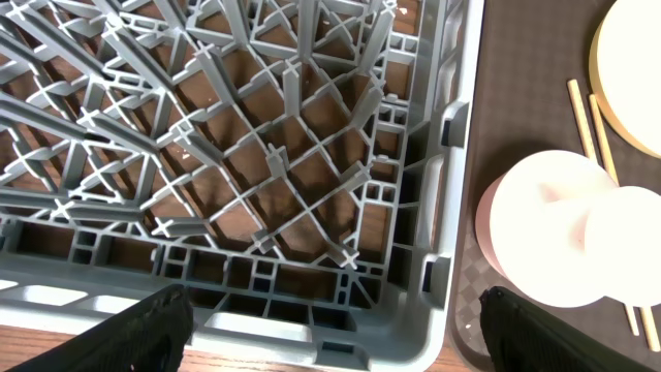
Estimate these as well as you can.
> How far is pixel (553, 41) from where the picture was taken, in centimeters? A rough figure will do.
approx. 33 cm
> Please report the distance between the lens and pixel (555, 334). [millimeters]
approx. 67 mm
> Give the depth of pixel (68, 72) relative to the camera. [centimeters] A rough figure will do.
approx. 28 cm
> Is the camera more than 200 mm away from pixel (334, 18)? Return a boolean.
true
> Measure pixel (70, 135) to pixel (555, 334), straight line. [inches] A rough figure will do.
approx. 12 in
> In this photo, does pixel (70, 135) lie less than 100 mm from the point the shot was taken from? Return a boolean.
false
